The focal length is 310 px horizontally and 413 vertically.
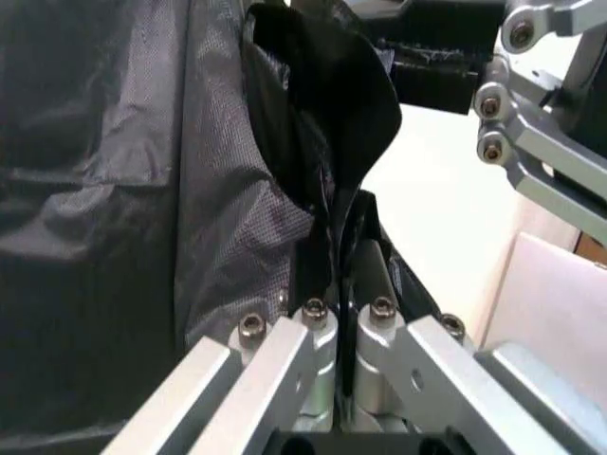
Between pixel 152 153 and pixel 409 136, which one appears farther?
pixel 409 136

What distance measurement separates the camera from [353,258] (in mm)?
114

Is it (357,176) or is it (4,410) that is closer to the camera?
(357,176)

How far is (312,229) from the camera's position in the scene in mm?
127

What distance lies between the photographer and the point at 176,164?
188 mm

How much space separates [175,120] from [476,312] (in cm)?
86.1

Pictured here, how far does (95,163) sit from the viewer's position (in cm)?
17.1

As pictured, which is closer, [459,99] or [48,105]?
[459,99]

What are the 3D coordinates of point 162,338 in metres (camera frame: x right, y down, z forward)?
(-0.096, 0.055, 0.208)

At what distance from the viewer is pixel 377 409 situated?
0.09 m

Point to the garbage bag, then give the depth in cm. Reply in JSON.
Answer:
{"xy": [142, 190], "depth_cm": 18.2}

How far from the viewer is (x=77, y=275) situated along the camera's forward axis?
17.7 centimetres

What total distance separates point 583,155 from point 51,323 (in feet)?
0.86

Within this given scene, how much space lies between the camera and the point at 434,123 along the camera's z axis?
17.90 inches

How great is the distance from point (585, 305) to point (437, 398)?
0.93 metres

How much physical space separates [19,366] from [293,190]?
0.590ft

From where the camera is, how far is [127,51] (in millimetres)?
170

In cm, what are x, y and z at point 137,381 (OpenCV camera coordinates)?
(-11.2, 7.6, 20.5)
